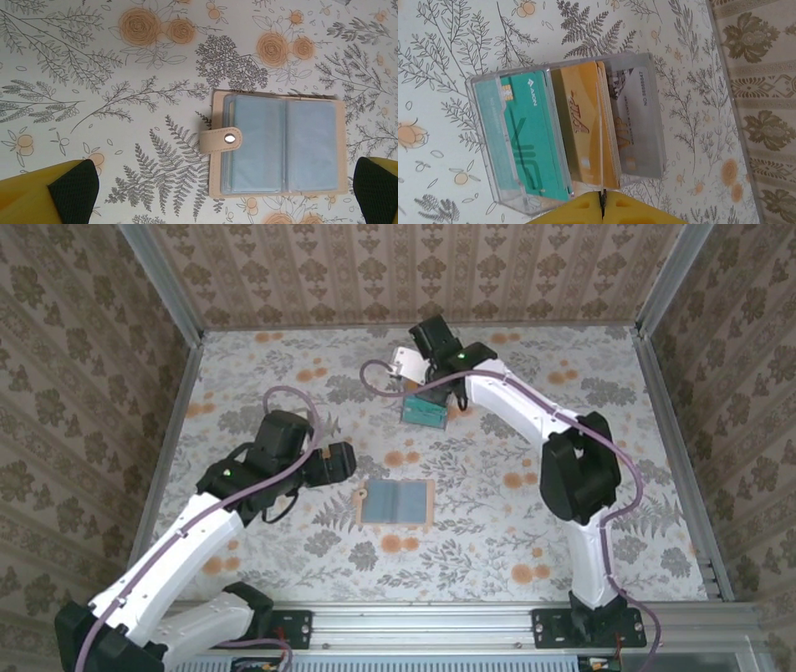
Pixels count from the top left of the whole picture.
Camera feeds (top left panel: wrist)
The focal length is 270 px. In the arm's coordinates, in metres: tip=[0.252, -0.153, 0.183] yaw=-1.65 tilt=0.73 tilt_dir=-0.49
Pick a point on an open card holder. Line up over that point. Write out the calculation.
Open card holder: pixel (282, 146)
Going straight down, the gripper lands at: (165, 146)
Error right in the picture: about 0.120 m
Error up in the picture: about -0.004 m
Picture right, in the arm's axes = (cos(yaw), sin(yaw)) = (cos(-1.65), sin(-1.65)) = (-0.079, -0.997)
Picture up, in the arm's axes = (-sin(yaw), cos(yaw)) = (0.997, -0.079)
Move = error right * picture right + error up * picture up = 0.120 * (-0.079, -0.997) + (-0.004) * (0.997, -0.079) = (-0.013, -0.119) m
Goal = tip + move = (0.252, -0.153) + (-0.013, -0.119) = (0.239, -0.272) m
Length of the move = sqrt((-0.013)^2 + (-0.119)^2) = 0.120 m
Already lined up (within 0.02 m)? 0.120 >= 0.02, so no
